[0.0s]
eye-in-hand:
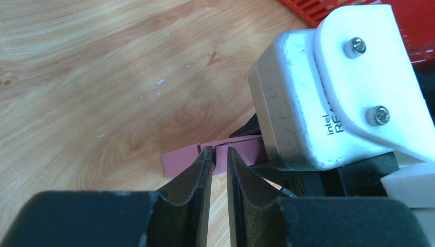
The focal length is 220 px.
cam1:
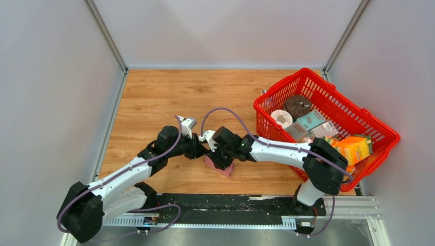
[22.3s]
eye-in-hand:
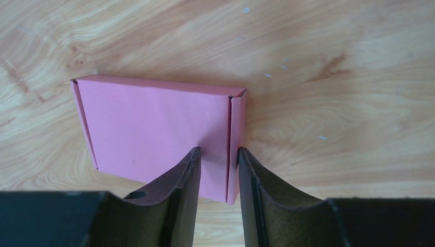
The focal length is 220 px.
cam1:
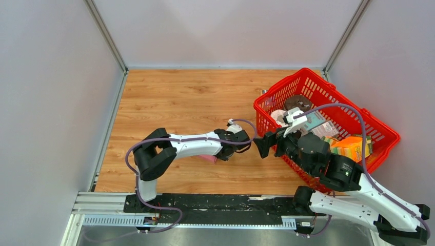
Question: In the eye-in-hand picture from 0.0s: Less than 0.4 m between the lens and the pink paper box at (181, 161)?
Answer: Yes

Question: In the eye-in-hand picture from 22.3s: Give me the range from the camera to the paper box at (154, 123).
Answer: About 0.155 m

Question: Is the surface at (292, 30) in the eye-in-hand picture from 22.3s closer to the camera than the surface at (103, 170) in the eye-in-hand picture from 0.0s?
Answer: Yes

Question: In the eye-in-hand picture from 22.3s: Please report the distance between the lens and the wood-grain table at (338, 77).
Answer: About 0.128 m

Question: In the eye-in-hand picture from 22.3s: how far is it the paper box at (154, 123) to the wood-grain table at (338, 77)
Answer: About 0.120 m

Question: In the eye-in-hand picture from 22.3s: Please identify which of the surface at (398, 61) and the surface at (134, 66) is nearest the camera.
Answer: The surface at (398, 61)

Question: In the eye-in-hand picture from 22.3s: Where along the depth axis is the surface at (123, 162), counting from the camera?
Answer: About 0.180 m

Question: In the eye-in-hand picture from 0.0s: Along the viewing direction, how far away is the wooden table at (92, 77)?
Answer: About 0.198 m

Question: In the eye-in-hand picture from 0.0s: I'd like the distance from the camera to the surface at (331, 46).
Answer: About 0.061 m

